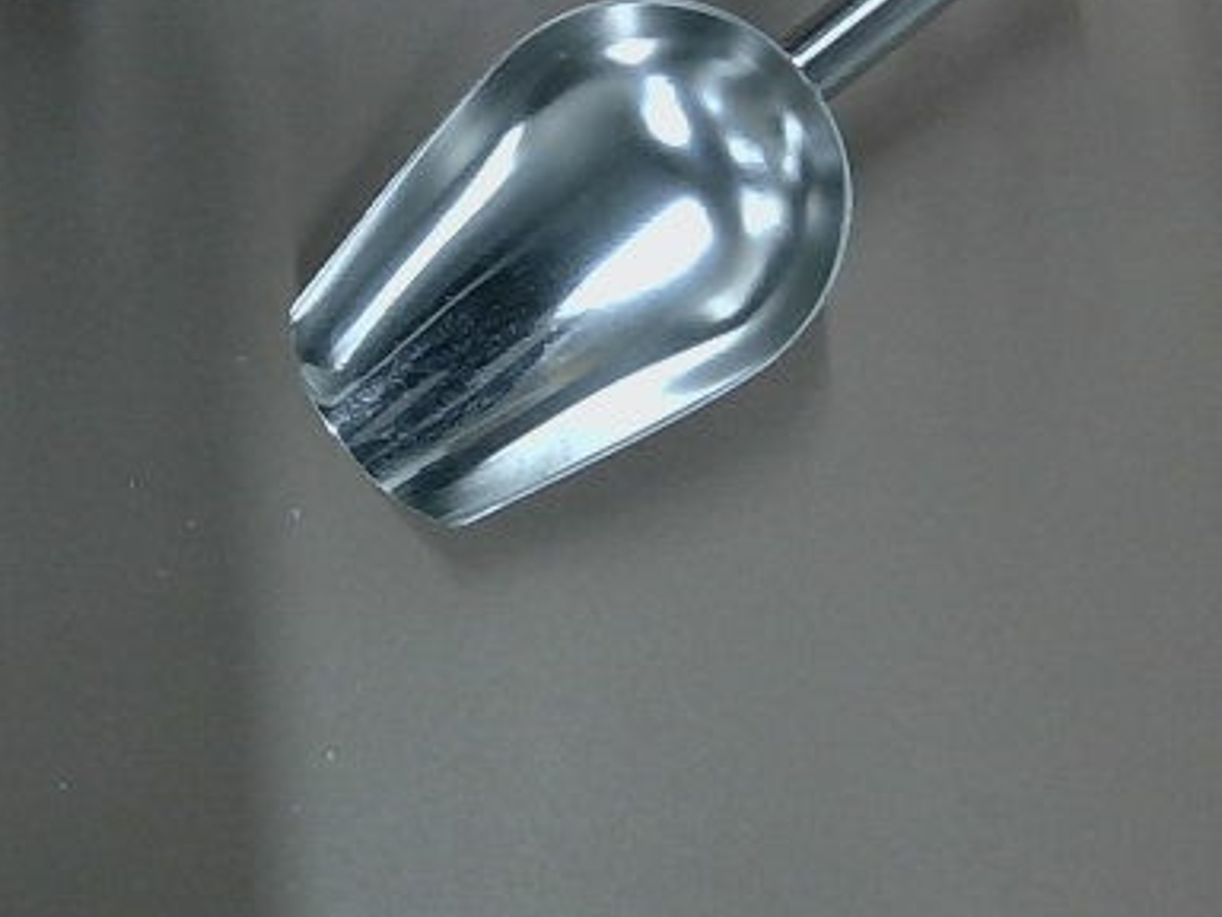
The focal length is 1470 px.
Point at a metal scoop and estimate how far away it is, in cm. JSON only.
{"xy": [618, 227], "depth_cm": 36.5}
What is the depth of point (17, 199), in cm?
39.2
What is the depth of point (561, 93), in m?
0.361
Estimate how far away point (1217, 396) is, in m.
0.386
